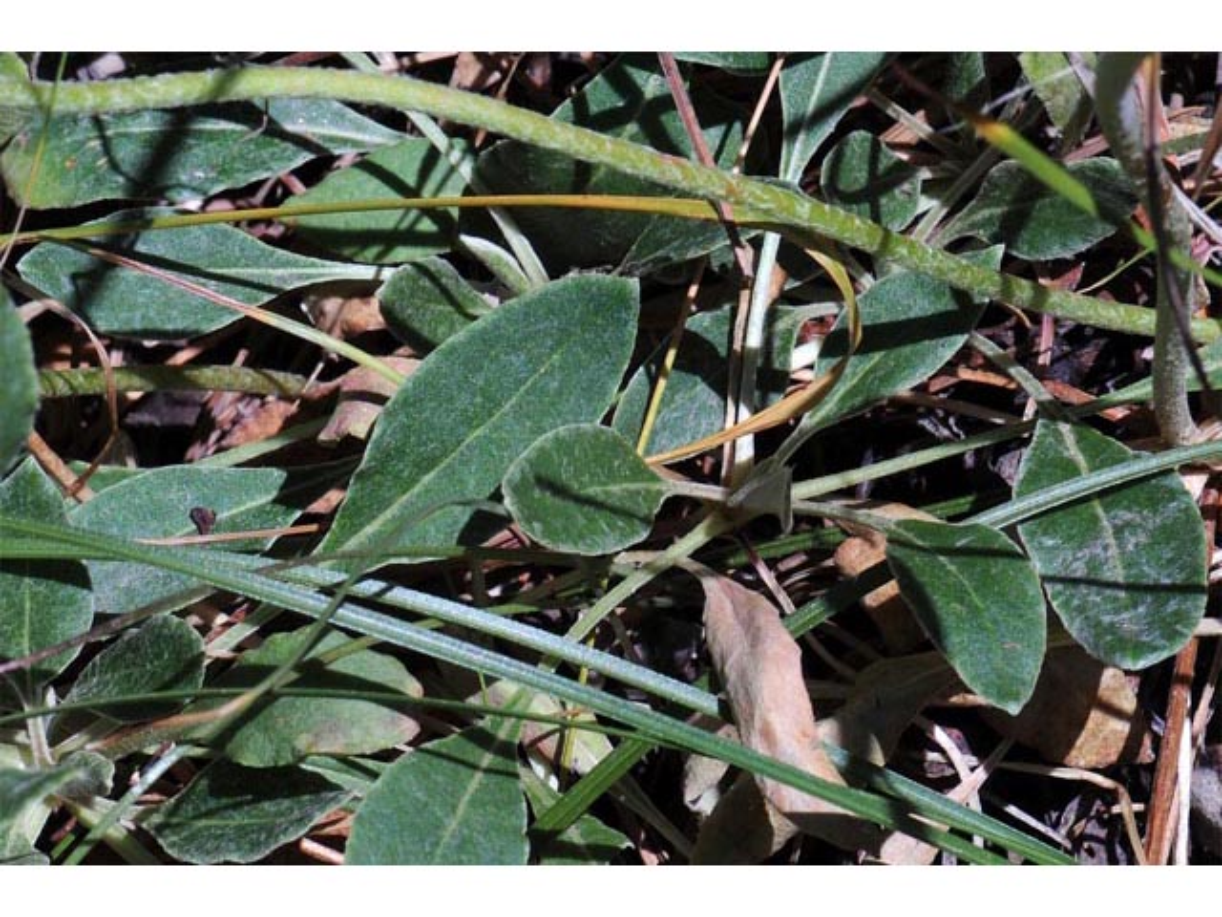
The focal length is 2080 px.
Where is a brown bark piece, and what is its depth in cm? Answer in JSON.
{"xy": [1079, 715], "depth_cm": 30.6}
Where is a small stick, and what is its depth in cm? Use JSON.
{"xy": [1169, 761], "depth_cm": 31.0}
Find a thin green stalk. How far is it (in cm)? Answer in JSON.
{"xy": [1163, 230], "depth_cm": 23.8}
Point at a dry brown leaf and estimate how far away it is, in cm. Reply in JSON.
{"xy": [772, 705], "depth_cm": 28.0}
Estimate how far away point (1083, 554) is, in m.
0.285
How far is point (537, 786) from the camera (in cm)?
30.0
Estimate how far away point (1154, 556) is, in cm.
28.2
